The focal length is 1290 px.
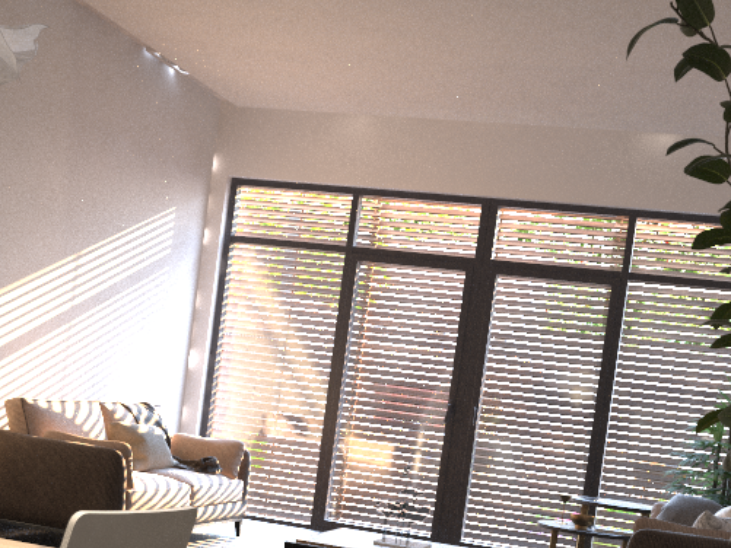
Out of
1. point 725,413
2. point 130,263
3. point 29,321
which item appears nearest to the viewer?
point 725,413

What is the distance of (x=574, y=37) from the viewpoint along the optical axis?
7.84 metres

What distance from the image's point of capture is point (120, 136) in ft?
31.5

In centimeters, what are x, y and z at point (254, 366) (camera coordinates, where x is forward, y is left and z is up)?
(1116, 96, -80)

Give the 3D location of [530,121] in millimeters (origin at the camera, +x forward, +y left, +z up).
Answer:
(10149, -1251, 1143)

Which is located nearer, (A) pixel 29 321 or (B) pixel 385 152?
(A) pixel 29 321

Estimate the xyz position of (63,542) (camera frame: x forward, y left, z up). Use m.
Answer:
(2.36, 0.57, -0.50)

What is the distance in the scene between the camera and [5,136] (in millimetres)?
8117

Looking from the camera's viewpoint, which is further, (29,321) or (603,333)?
(603,333)

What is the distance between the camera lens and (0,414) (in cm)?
826

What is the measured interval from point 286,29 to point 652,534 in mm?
3912

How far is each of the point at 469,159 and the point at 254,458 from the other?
10.2 feet

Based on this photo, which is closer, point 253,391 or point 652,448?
point 652,448

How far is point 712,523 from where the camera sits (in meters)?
6.90

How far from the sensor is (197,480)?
8.89m

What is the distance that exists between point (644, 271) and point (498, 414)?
1.61 m

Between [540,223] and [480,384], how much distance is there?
1382 millimetres

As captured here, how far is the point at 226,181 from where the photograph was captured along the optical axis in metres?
11.3

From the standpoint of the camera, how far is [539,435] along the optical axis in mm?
10458

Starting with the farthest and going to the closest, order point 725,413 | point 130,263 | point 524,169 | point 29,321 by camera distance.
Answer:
1. point 524,169
2. point 130,263
3. point 29,321
4. point 725,413

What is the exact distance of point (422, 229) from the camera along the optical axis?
35.8 ft

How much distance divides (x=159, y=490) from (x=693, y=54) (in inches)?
183

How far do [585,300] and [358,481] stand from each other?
2395 millimetres
